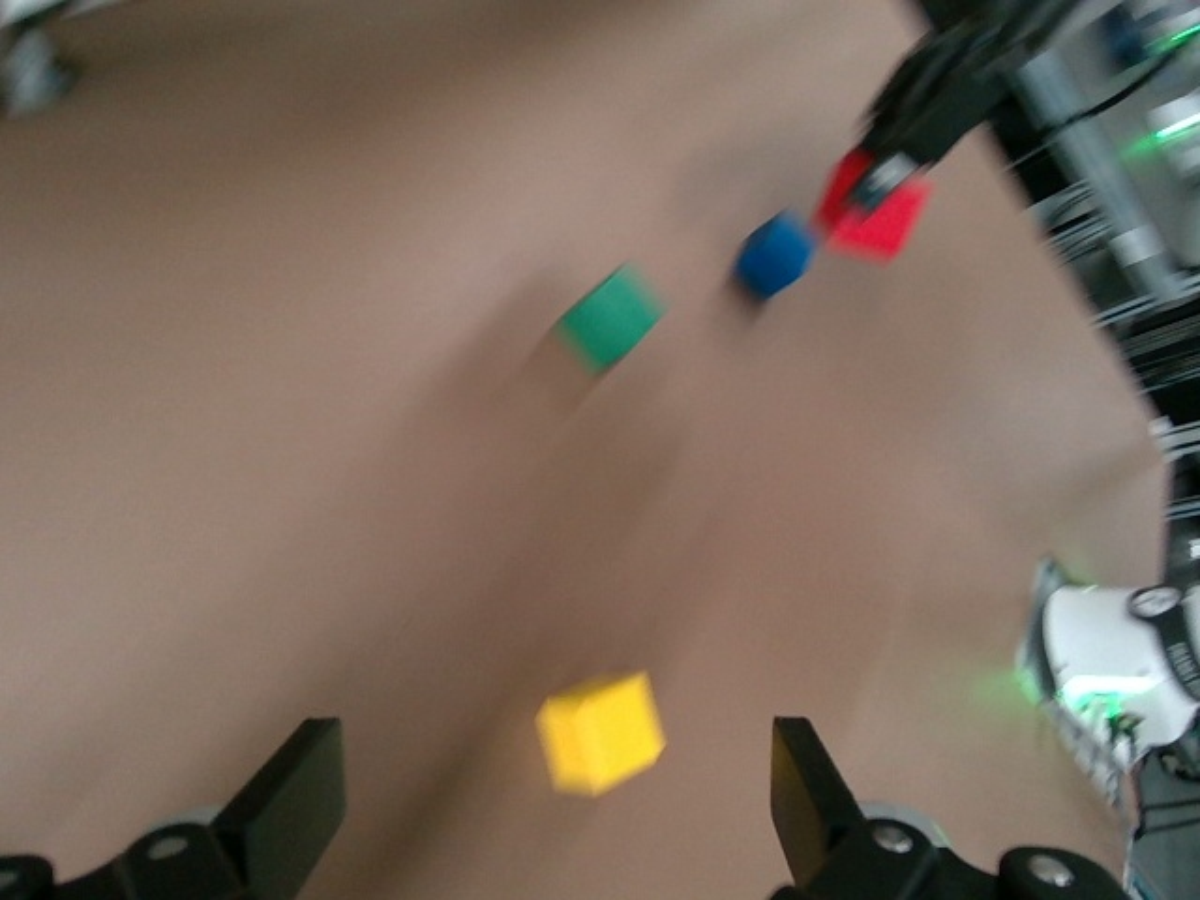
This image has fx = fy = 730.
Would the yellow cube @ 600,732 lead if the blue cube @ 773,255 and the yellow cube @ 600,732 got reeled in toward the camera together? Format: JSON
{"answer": "yes"}
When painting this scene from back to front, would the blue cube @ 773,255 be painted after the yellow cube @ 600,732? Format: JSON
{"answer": "no"}
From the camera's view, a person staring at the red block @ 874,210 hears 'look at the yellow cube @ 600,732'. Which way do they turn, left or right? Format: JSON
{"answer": "left"}
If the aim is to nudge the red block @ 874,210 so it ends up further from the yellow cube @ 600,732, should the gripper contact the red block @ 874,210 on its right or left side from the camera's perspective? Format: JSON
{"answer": "left"}
